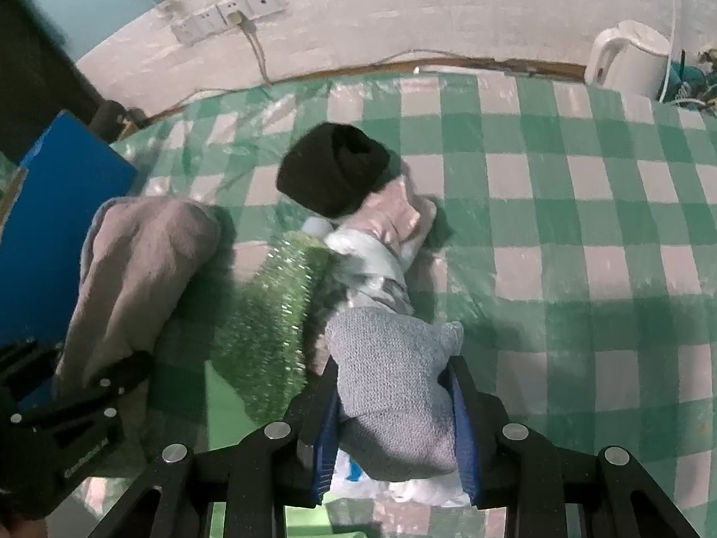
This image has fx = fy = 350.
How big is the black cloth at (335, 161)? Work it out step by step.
Actual size ≈ 6.1 cm
Endpoints: (306, 208), (357, 128)
Size in pixels = sqrt((357 - 306)^2 + (208 - 128)^2) = 95 px
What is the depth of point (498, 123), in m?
0.22
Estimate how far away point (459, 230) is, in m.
0.21
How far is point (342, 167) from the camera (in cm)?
19.3
